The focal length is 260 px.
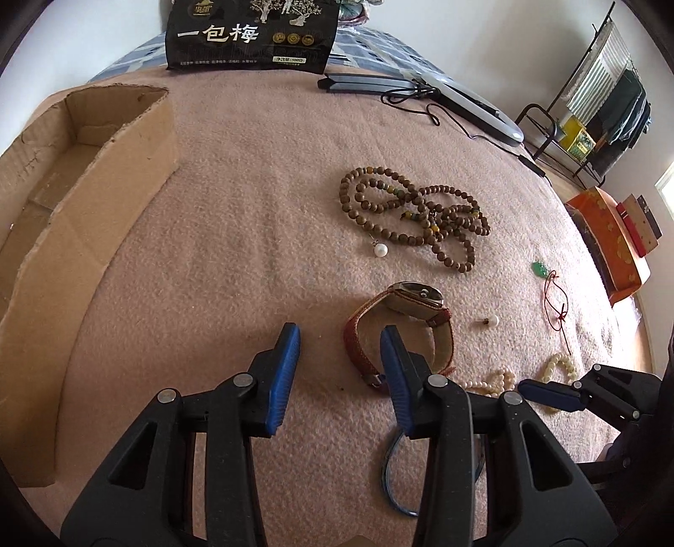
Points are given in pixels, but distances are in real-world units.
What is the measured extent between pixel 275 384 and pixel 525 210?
0.333 meters

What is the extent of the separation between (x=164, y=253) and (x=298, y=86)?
0.852ft

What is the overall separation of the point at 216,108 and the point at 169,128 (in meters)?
0.110

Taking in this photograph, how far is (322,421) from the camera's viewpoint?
0.345ft

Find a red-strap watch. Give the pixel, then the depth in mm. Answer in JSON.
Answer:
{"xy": [405, 309], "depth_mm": 138}

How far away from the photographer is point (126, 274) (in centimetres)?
11.2

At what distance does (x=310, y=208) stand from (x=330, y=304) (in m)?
0.066

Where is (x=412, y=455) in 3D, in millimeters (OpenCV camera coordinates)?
(39, 98, 104)

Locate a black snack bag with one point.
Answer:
(252,33)

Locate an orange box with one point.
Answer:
(606,235)

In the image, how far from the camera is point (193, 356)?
104mm

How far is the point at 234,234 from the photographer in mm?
143

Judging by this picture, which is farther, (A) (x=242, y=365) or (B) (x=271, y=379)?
(A) (x=242, y=365)

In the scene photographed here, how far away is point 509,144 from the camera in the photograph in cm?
37.3

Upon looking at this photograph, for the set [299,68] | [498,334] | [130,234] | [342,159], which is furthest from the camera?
[299,68]

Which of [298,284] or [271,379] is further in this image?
[298,284]

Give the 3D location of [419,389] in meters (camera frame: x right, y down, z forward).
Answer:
(0.026, 0.040, 0.074)

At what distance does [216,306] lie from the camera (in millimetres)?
120

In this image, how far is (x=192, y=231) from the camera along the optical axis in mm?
136

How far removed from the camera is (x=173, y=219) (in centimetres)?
13.6

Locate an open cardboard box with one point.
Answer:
(84, 202)
